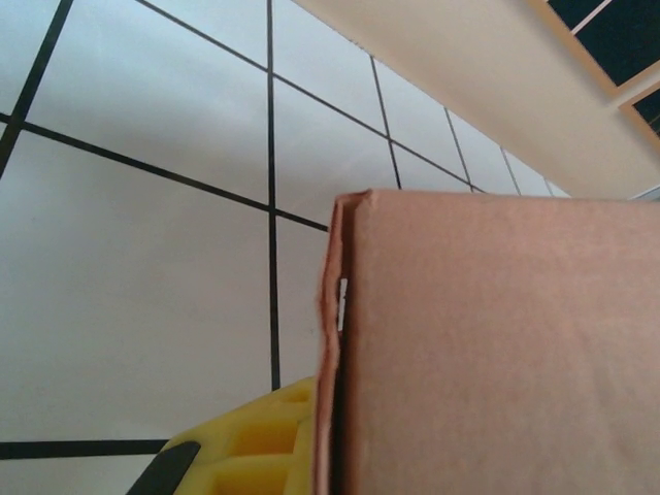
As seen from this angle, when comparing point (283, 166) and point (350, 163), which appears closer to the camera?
point (283, 166)

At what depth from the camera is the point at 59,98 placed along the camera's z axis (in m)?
0.150

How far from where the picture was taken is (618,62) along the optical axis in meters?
0.415

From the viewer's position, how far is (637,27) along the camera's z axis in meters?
0.385

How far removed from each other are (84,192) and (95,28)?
8.6 cm

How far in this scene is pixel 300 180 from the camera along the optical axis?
215mm

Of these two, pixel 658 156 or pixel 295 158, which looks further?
pixel 658 156

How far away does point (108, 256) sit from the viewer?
13.5 cm

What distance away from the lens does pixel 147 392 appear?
0.124m

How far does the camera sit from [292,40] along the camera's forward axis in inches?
10.78

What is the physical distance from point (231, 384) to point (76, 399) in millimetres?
47

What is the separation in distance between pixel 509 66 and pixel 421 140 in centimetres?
16.0

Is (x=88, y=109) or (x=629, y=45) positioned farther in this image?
(x=629, y=45)

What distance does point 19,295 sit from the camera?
11.5 cm

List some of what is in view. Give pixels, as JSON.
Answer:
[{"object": "paper box", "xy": [494, 340]}]

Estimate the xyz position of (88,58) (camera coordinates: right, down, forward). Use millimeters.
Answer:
(-98, -79, 166)

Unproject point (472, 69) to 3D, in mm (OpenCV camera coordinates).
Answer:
(144, -179, 402)

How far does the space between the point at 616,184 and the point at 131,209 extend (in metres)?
0.663
